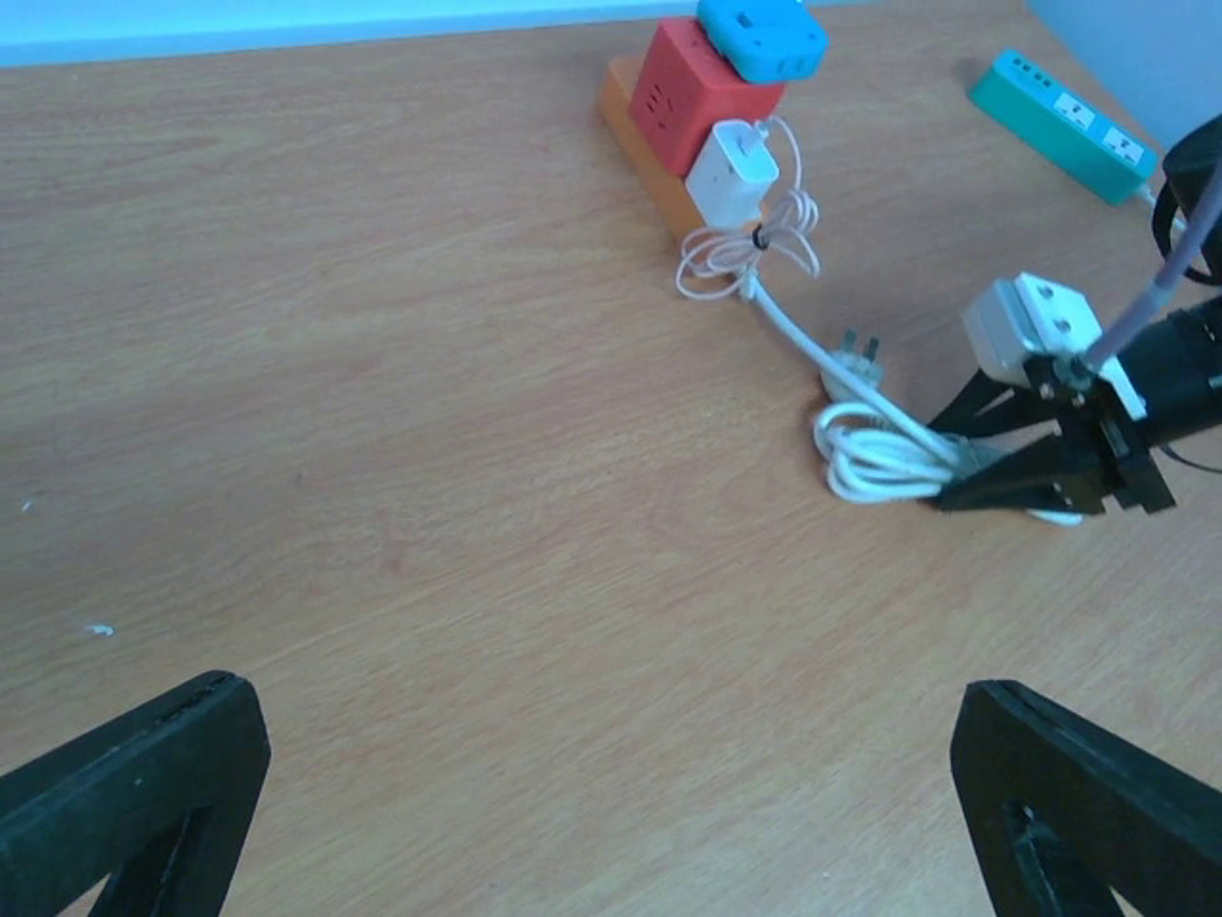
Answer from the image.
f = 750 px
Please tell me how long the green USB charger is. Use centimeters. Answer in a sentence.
It's 15.5 cm long.
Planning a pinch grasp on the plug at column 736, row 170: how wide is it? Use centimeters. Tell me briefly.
Best guess: 4.4 cm.
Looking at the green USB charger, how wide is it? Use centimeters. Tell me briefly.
Around 5.1 cm, I'd say.
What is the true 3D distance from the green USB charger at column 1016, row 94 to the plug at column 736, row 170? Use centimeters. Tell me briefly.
37.4 cm
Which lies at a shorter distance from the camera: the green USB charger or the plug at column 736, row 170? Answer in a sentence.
The plug is closest.
